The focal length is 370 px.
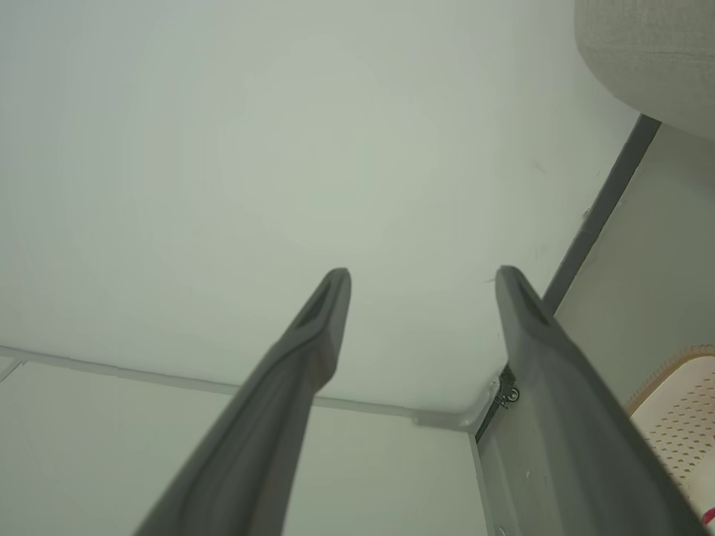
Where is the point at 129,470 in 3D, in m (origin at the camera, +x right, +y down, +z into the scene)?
(-0.518, 0.462, 0.858)

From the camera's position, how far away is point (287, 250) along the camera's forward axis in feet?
2.78

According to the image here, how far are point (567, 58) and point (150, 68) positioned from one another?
70.6 cm

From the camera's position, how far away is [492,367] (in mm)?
991

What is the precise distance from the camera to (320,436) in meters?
1.00

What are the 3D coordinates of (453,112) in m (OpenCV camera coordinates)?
(0.175, -0.282, 0.670)

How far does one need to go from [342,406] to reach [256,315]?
385 millimetres

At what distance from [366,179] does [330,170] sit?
0.07 m

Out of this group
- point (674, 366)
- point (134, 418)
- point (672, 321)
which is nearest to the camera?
point (674, 366)

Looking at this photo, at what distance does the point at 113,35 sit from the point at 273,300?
1.839ft

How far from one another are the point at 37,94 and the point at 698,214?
45.14 inches

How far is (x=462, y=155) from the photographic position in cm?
70.8

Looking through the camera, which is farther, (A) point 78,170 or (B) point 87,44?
(A) point 78,170

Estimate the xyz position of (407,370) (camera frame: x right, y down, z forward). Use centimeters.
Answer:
(14.1, 29.0, 102.1)

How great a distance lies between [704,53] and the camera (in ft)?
0.69

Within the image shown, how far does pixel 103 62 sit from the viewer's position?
2.219ft

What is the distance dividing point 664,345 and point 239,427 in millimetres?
722

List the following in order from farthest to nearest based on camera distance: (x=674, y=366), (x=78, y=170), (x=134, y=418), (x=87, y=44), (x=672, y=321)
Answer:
(x=134, y=418), (x=78, y=170), (x=87, y=44), (x=672, y=321), (x=674, y=366)

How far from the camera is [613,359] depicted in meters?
0.65

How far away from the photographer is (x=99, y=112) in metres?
0.72

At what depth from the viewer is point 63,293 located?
96.6 cm

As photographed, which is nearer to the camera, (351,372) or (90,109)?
(90,109)

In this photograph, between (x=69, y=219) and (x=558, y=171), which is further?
(x=69, y=219)
